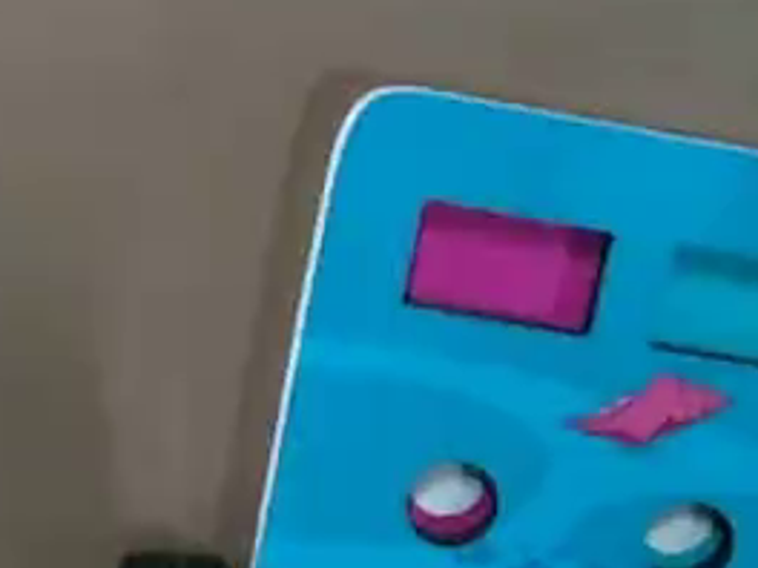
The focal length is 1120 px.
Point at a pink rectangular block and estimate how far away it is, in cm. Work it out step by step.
Position in the image: (503, 268)
Edge pixels: (414, 251), (597, 284)
Size in pixels = √((597 − 414)² + (284 − 251)²) = 186 px
True size ≈ 2.5 cm
Depth = focal length × true size / size in pixels = 1120 × 2.5 / 186 = 15.1 cm
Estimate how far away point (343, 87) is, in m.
0.147
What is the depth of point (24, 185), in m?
0.151
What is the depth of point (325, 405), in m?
0.147
